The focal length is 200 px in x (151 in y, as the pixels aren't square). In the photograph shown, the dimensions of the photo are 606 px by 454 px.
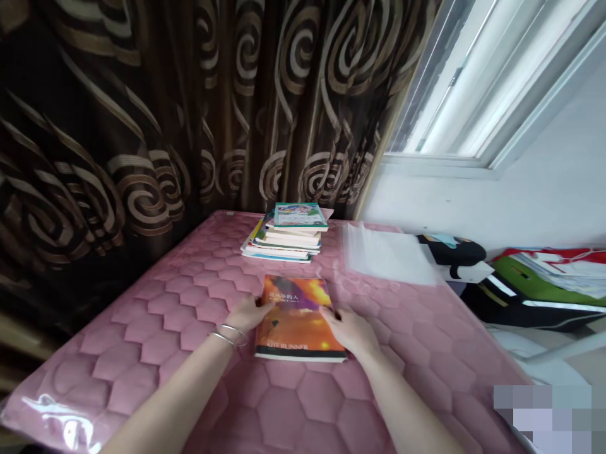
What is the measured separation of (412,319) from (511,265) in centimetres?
122.1

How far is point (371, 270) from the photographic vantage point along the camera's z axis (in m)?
0.588

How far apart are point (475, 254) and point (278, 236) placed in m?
1.017

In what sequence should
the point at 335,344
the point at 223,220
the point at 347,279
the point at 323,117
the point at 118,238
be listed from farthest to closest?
the point at 223,220
the point at 323,117
the point at 347,279
the point at 118,238
the point at 335,344

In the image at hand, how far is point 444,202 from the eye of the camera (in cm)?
109.0

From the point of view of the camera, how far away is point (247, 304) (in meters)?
0.359

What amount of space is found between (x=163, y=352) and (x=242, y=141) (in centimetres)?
77.2

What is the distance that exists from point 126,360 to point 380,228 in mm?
874

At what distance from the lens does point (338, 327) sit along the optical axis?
1.192ft

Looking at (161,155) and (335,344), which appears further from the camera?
(161,155)

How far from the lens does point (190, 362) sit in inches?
9.96

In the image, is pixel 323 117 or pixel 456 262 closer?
pixel 323 117

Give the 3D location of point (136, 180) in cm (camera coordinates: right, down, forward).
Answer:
(-36.2, -13.6, 38.1)

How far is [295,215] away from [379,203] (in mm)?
591

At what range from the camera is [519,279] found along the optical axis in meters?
1.241

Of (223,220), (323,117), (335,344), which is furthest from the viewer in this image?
(223,220)

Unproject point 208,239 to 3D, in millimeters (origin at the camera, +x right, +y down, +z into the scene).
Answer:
(-337, 58, 663)

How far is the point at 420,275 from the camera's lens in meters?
0.597

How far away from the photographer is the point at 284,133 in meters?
0.662

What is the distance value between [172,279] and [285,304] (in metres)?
0.306

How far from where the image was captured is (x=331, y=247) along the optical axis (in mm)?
710

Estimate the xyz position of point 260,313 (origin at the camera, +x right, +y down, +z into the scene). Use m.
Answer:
(-0.077, 0.205, 0.349)

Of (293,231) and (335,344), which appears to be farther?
(293,231)
